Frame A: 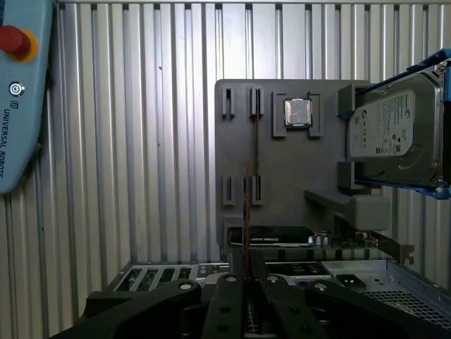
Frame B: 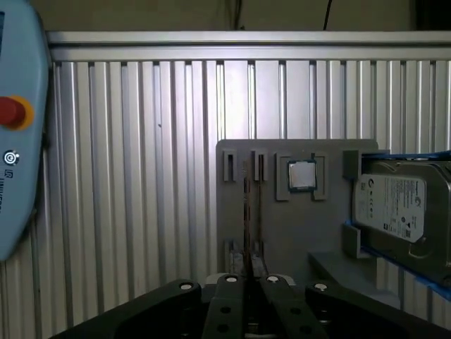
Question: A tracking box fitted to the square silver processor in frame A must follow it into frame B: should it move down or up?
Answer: Down.

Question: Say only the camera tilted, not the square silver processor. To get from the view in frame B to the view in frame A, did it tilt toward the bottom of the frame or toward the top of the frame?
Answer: Toward the bottom of the frame.

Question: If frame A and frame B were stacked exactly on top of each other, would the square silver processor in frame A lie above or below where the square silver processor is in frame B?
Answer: Above.

